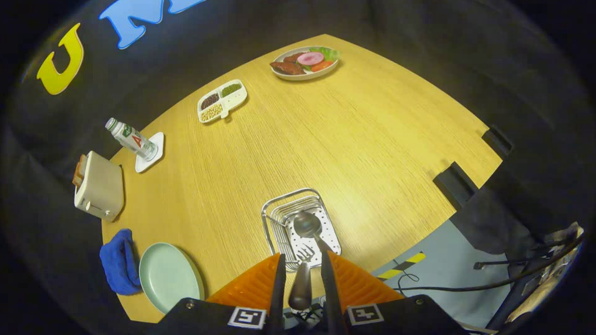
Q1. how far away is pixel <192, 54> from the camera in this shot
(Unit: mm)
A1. 540 mm.

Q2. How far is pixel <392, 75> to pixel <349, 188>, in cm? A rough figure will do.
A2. 38 cm.

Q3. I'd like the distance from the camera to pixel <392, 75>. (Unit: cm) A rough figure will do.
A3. 45 cm.

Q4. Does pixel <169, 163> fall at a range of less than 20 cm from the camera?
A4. No.

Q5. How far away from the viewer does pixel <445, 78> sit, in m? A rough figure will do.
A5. 0.43 m.

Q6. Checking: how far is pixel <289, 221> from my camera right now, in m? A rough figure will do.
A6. 0.30 m.

